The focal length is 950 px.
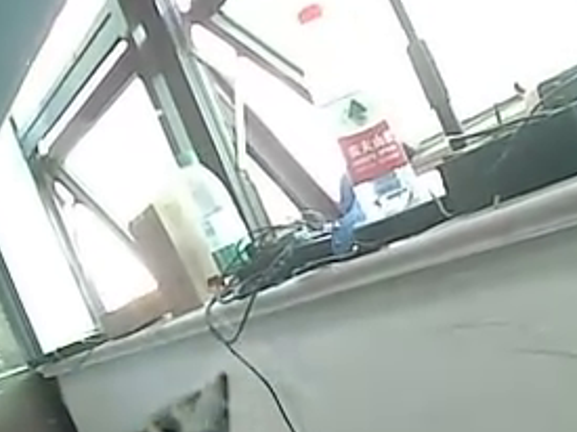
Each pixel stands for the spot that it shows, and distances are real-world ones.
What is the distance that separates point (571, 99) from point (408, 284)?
0.938 feet

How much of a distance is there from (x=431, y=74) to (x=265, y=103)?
1.323 feet

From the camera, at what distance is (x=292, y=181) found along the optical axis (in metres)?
1.427

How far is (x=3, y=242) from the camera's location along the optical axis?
2.389 m

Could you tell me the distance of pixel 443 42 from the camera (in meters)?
1.061

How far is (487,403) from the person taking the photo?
98.6 centimetres

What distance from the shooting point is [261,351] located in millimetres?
1432

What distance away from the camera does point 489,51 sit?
3.294 feet

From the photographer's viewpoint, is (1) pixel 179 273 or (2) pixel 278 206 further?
(1) pixel 179 273

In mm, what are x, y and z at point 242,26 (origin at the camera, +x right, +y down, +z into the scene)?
(-69, -287, 1440)

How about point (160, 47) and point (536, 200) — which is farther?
point (160, 47)

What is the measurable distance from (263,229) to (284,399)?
0.277m

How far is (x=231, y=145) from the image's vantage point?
155.6 cm

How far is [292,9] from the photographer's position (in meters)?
1.306

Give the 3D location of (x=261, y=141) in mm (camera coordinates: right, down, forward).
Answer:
(-42, -116, 1479)

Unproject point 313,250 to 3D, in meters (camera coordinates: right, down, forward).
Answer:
(0.035, 0.048, 1.312)

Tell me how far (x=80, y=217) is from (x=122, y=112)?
447 millimetres

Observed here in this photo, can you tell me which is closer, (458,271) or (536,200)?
(536,200)

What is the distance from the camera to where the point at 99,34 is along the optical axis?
6.022ft

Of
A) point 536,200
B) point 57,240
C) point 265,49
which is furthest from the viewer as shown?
point 57,240

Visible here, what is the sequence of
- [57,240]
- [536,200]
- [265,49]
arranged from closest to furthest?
[536,200] → [265,49] → [57,240]

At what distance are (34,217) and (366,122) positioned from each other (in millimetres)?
1408

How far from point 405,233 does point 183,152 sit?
26.25 inches
